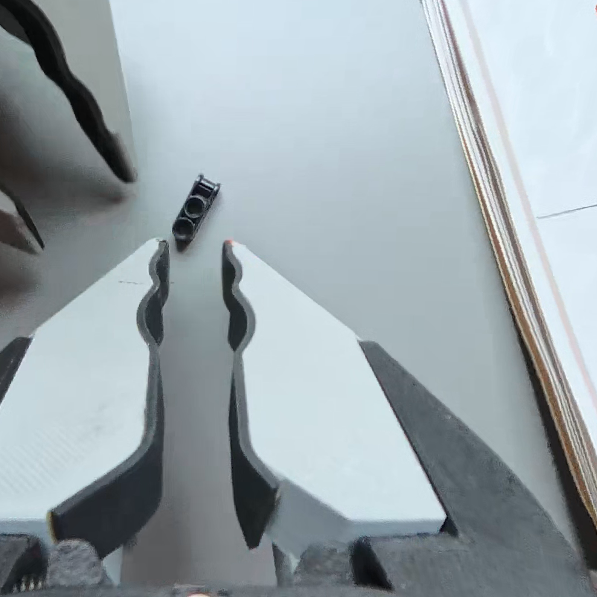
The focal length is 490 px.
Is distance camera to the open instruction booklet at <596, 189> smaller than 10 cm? No
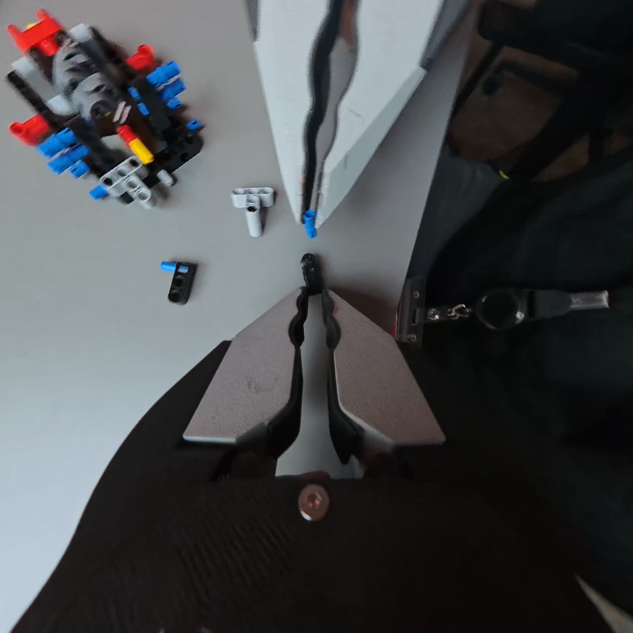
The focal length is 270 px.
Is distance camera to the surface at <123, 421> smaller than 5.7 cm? No
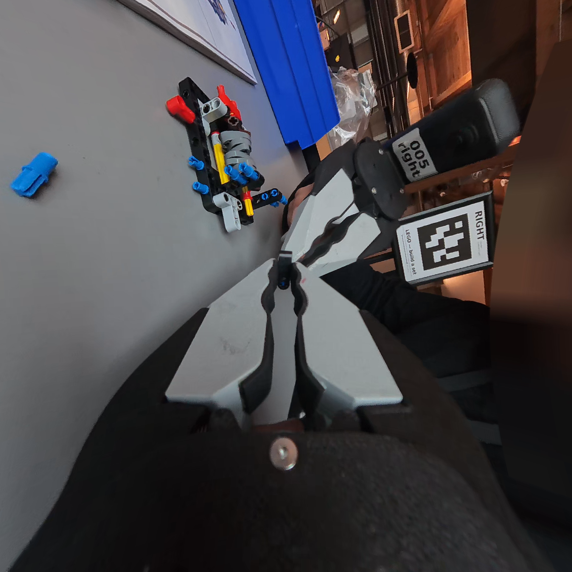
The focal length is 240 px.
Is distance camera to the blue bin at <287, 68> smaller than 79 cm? Yes
